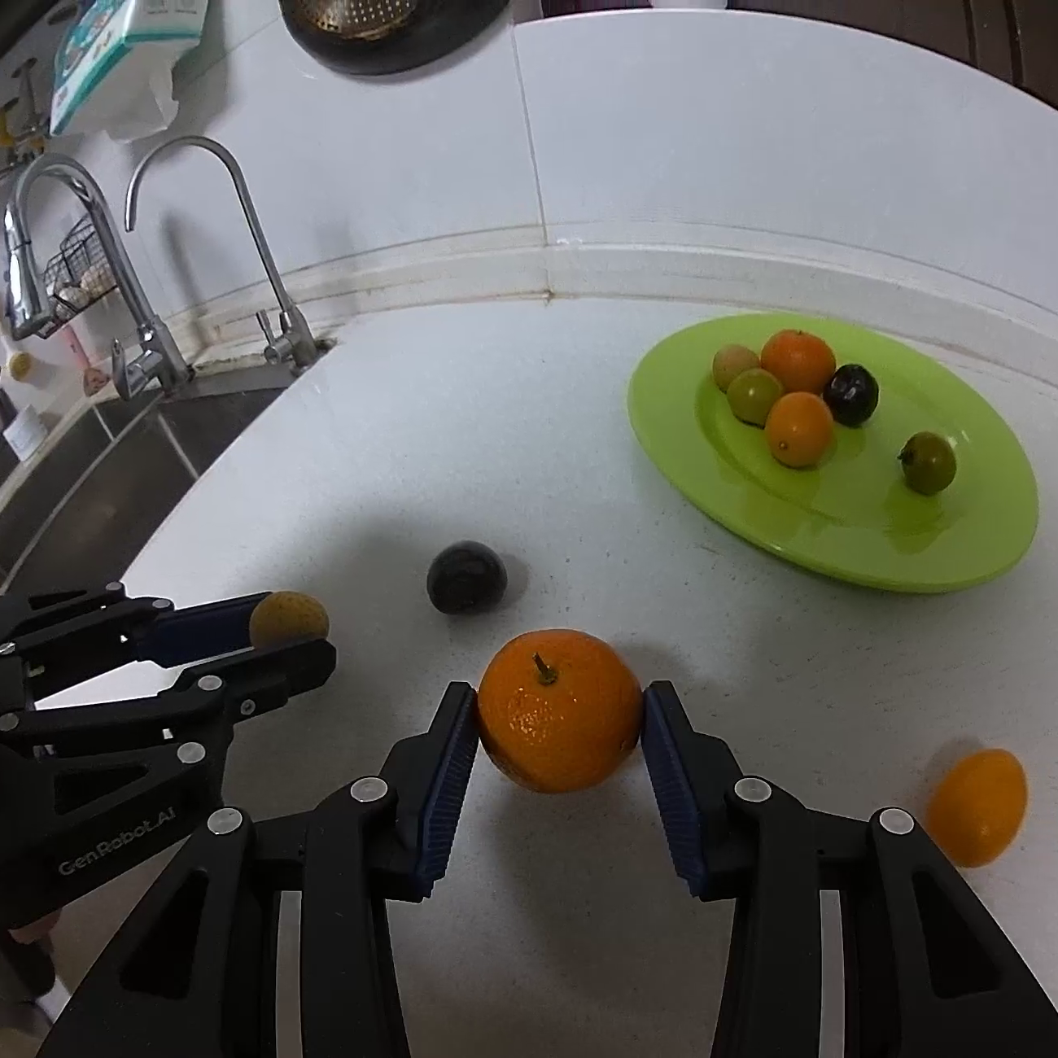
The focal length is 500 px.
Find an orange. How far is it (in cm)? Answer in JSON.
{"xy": [558, 696], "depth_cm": 10.0}
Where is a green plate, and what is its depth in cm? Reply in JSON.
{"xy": [847, 519], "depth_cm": 18.0}
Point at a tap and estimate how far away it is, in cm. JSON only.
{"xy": [296, 347], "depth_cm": 37.9}
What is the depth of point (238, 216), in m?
0.371
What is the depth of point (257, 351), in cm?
44.3
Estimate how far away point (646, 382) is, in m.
0.234
